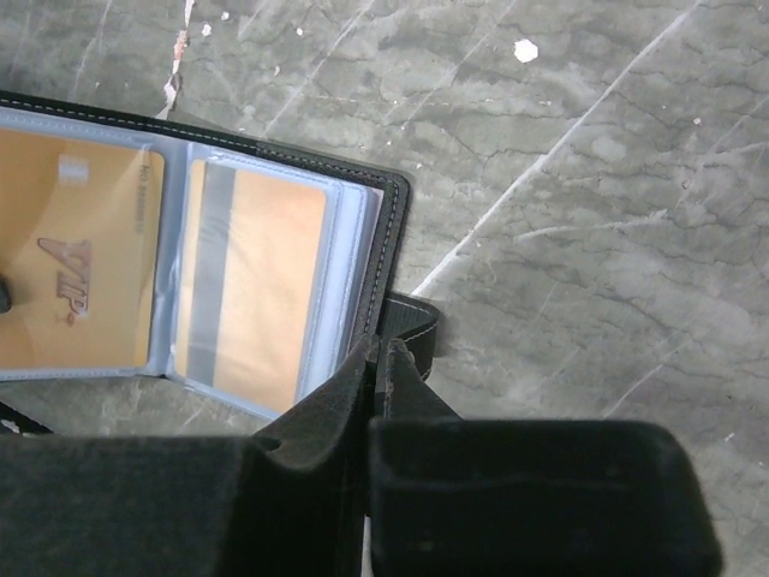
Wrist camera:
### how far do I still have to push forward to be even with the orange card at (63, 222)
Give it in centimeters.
5 centimeters more.

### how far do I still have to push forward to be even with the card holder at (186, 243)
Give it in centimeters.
6 centimeters more.

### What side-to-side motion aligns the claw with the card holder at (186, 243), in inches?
For the card holder at (186, 243): 3 inches to the left.

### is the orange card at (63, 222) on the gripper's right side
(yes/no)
No.

